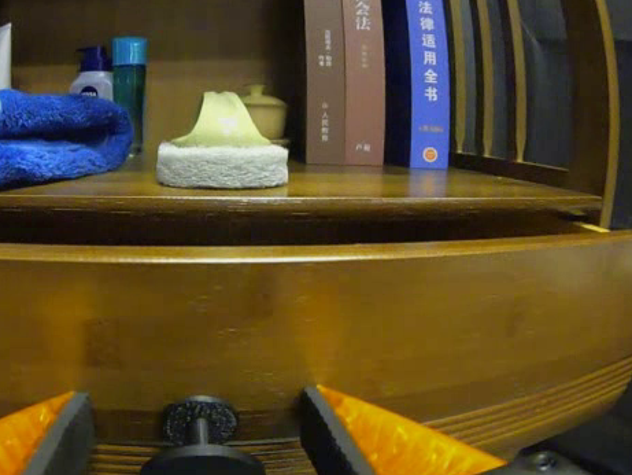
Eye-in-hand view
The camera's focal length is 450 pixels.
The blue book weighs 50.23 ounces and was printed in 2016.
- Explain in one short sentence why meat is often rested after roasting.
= Resting lets the juices settle back into the meat so that fewer run out when it is cut.
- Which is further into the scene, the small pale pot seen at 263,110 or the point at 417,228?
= small pale pot seen at 263,110
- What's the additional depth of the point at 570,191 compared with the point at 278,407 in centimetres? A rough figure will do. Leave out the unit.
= 14
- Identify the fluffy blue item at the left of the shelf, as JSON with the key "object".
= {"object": "towel"}
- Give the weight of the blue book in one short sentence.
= The blue book weighs 50.23 ounces.
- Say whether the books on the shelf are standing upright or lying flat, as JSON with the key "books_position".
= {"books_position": "upright"}
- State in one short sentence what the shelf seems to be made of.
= The shelf seems to be made of varnished wood.
